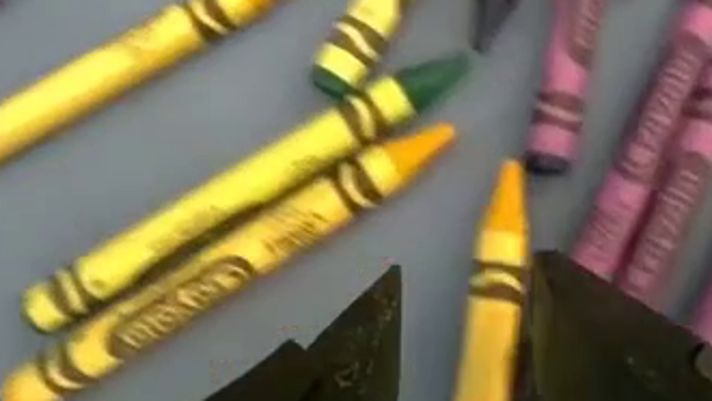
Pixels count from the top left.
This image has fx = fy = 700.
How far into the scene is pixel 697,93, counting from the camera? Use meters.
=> around 0.12 meters
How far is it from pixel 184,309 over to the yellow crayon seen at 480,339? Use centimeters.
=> around 5 centimeters
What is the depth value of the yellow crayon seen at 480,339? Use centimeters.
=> around 12 centimeters
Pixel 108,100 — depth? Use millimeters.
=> around 135 millimeters
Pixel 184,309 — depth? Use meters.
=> around 0.13 meters
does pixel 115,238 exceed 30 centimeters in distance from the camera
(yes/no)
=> no
